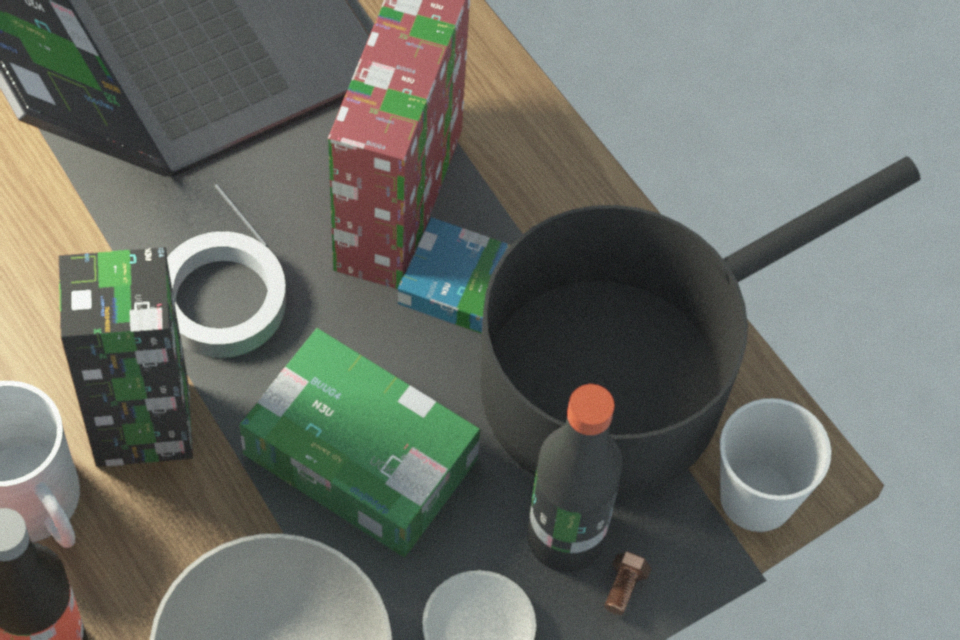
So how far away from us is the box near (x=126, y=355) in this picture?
5.1 ft
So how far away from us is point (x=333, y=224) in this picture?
5.7 ft
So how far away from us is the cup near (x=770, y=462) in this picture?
5.7 ft
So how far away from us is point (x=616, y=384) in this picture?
5.8 ft
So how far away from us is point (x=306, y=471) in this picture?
5.5 ft
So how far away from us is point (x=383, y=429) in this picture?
5.5 ft
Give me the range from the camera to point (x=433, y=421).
5.5 ft
